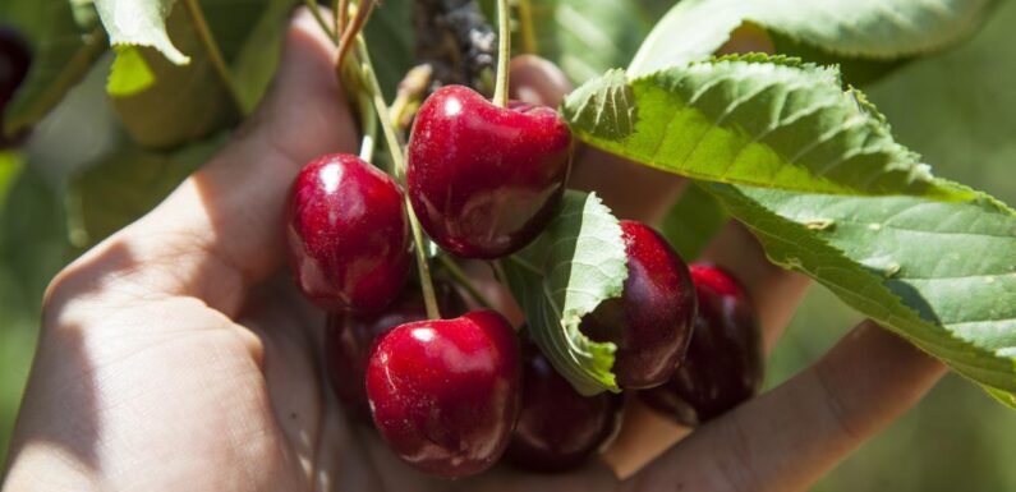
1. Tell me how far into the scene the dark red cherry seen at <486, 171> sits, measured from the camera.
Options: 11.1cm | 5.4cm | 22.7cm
22.7cm
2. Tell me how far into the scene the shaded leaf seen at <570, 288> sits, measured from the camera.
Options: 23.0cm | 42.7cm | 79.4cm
23.0cm
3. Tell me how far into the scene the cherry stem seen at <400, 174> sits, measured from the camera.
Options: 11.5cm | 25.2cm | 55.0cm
25.2cm
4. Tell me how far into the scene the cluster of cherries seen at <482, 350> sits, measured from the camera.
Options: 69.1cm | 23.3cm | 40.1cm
23.3cm
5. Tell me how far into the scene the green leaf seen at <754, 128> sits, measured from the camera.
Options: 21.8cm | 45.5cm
21.8cm
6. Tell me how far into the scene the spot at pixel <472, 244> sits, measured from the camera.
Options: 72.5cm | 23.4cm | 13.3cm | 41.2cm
23.4cm
